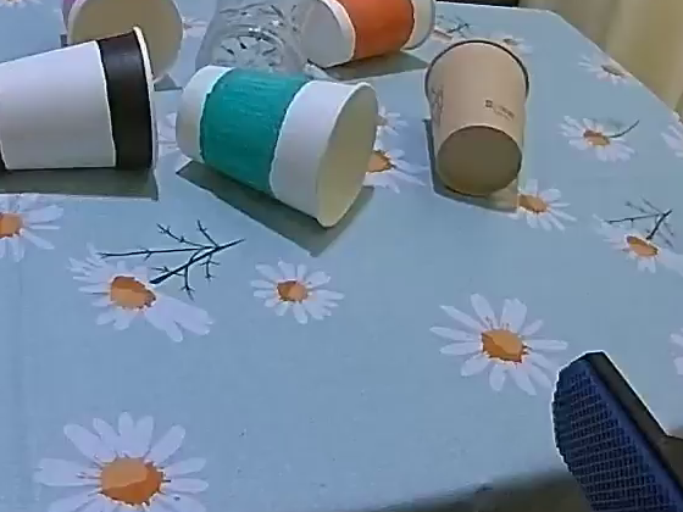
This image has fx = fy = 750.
With the gripper fingers opening to 8.5 centimeters, is the tan paper cup seen at (478, 81) too wide to fit between them? (yes/no) No.
The tan paper cup seen at (478, 81) doesn't move. Which way, right or left, does the teal-banded cup seen at (282, 135) need to travel in the image to reach it? right
